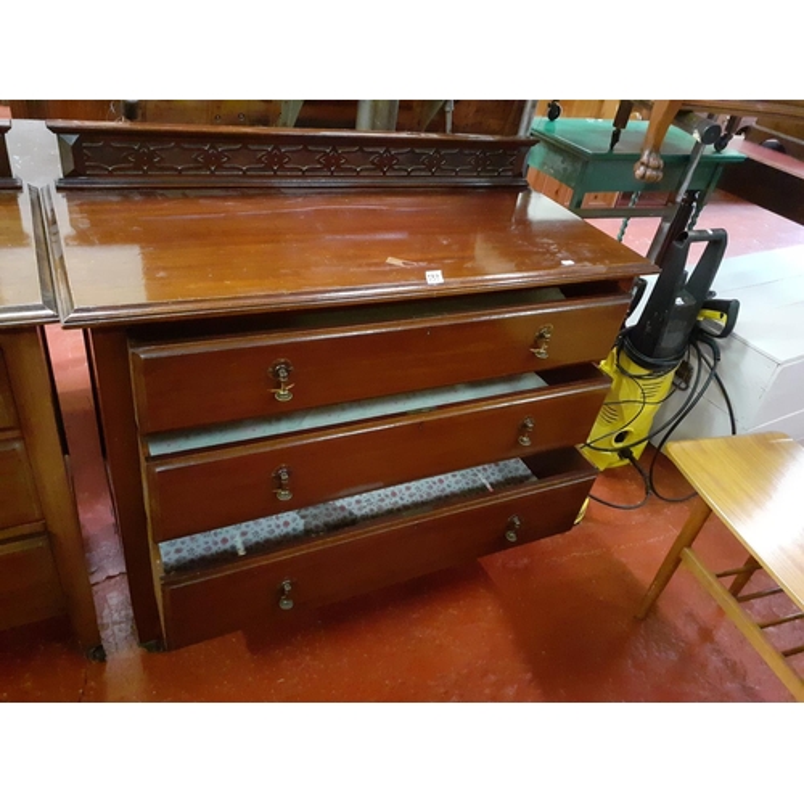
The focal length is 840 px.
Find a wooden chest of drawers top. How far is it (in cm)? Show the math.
Position in the image: (311, 248)
Edge pixels: (55, 253), (639, 258)
Size in pixels = sqrt((639 - 55)^2 + (258 - 253)^2) = 584 px
True size: about 102.9 cm
Distance from the camera = focal length * true size / size in pixels = 840 * 102.9 / 584 = 148.0 cm
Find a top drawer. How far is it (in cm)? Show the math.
Position in the image: (362, 357)
Edge pixels: (135, 391), (618, 324)
Size in pixels = sqrt((618 - 135)^2 + (391 - 324)^2) = 488 px
True size: about 84.5 cm
Distance from the camera = focal length * true size / size in pixels = 840 * 84.5 / 488 = 145.5 cm
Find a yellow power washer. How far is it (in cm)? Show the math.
Position in the image: (658, 348)
Edge pixels: (600, 467), (719, 229)
Size in pixels = sqrt((719 - 600)^2 + (467 - 229)^2) = 266 px
True size: about 72.0 cm
Distance from the camera = focal length * true size / size in pixels = 840 * 72.0 / 266 = 227.4 cm
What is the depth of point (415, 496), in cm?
185.0
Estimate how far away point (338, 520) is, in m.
1.752
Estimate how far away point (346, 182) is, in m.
1.722
